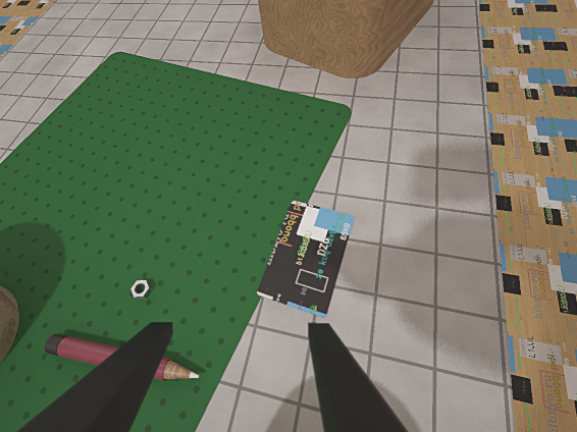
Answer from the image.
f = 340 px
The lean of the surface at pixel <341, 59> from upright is 0 deg.
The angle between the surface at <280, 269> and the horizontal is 0 deg.
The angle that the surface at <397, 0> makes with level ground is 90 deg.
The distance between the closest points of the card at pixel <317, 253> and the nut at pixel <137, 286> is 8.4 centimeters.
